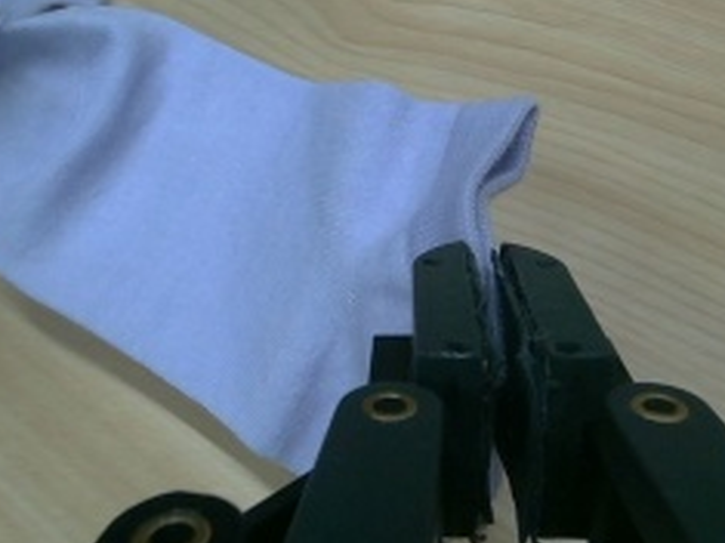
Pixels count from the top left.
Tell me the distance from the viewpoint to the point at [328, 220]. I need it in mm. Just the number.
149
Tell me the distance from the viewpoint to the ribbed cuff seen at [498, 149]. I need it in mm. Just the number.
118
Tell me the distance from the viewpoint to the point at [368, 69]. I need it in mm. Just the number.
222
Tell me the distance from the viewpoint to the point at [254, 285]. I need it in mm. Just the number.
164
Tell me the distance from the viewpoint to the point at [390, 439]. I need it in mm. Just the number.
65
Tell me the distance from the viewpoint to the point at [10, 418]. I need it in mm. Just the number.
186
